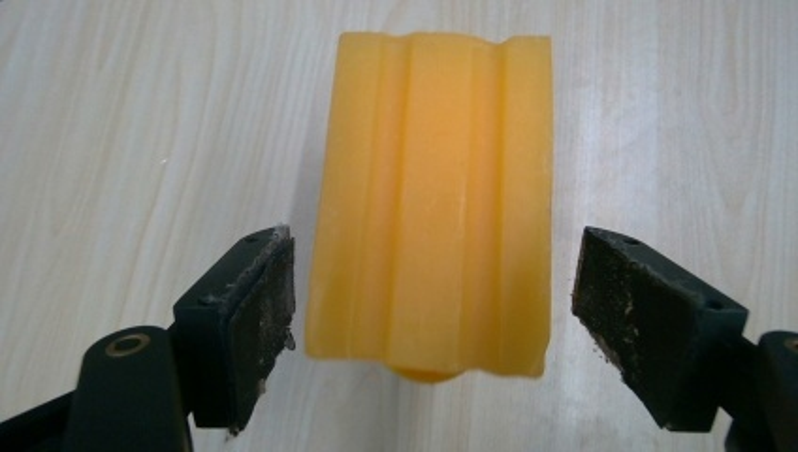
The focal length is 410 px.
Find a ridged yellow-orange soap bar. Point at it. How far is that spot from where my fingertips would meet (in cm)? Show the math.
Where the fingertips would meet: at (436, 249), depth ≈ 11.2 cm
Ridged yellow-orange soap bar: at (430, 274), depth ≈ 11.8 cm
Ahead = object depth - fingertip depth = 11.8 - 11.2 = 0.6 cm
Right of the fingertips ≈ -0.1 cm
Down from the fingertips ≈ 0.7 cm
Total distance = sqrt(ahead^2 + right^2 + down^2) = sqrt(0.6^2 + (-0.1)^2 + 0.7^2) = 0.9 cm
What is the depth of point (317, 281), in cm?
12.1
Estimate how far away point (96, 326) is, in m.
0.21
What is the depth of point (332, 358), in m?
0.12
